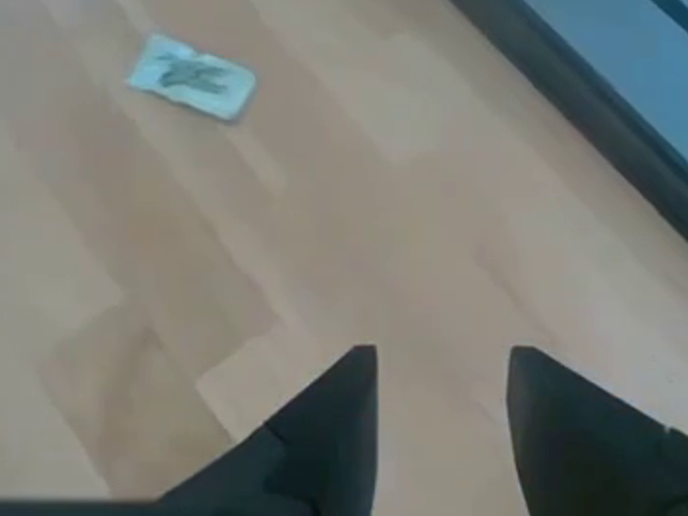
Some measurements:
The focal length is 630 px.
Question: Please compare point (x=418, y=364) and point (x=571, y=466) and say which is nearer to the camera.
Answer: Point (x=571, y=466)

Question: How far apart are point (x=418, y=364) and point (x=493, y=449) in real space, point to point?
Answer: 4.9 cm

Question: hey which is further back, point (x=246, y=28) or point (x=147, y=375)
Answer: Point (x=246, y=28)

